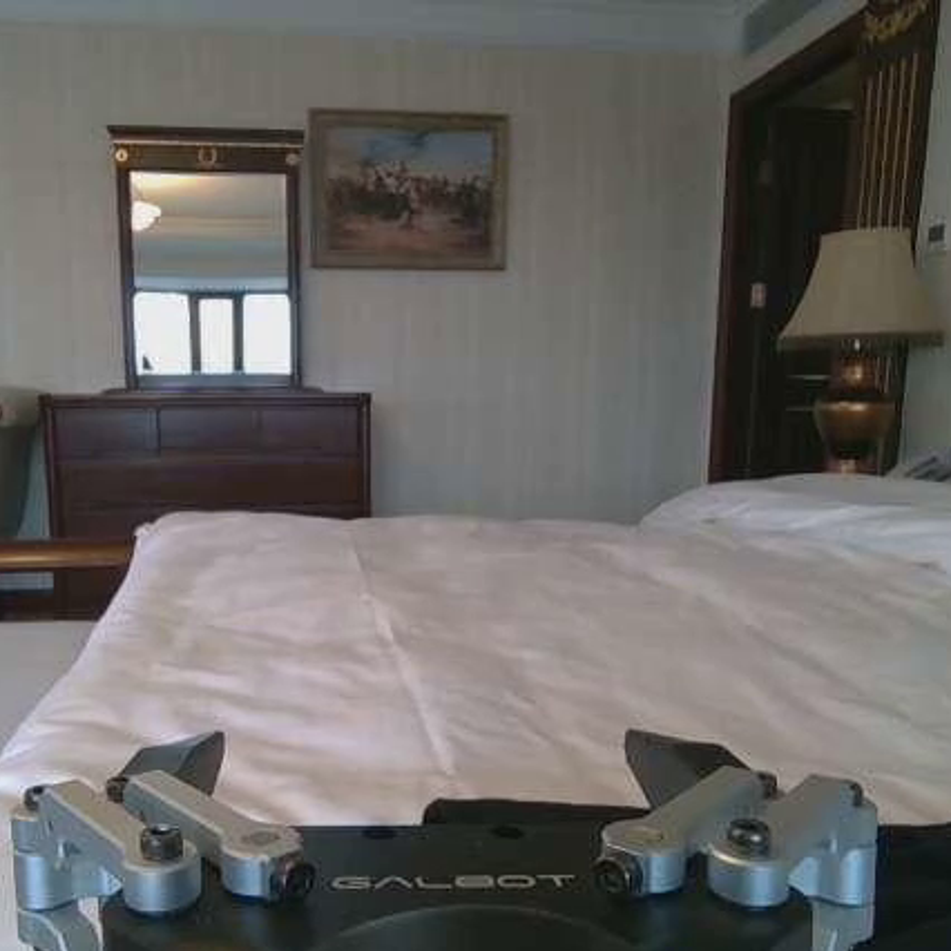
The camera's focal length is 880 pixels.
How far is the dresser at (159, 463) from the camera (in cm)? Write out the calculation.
Real size ≈ 112.4 cm
Opposite edges: (47, 468), (368, 456)
Apparent size = √((368 − 47)² + (468 − 456)²) = 321 px
Distance from the camera = focal length × real size ÷ apparent size = 880 × 112.4 ÷ 321 = 308.1 cm
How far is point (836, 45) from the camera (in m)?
2.962
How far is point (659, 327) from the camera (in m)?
3.774
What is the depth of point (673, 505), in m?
1.930
